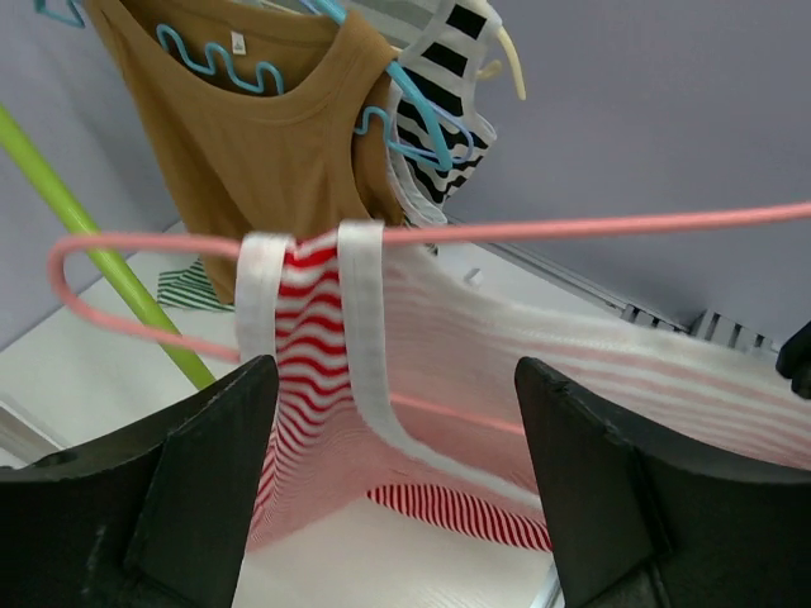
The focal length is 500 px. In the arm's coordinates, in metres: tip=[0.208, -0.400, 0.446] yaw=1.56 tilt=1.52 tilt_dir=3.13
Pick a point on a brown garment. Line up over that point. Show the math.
Brown garment: pixel (269, 161)
Where the gripper would land: (392, 587)
Offset right in the image: about -0.125 m
Offset up in the image: about 0.316 m
Image right, in the arm's axes = (cos(yaw), sin(yaw)) = (cos(1.56), sin(1.56)) = (0.011, 1.000)
Image up, in the arm's axes = (-sin(yaw), cos(yaw)) = (-1.000, 0.011)
Move = offset right * image right + offset up * image up = -0.125 * (0.011, 1.000) + 0.316 * (-1.000, 0.011) = (-0.317, -0.122) m
New position = tip + move = (0.208, -0.400) + (-0.317, -0.122) = (-0.109, -0.522) m
Length of the move = sqrt((-0.317)^2 + (-0.122)^2) = 0.340 m
Lined up already (within 0.02 m)? 0.340 >= 0.02, so no
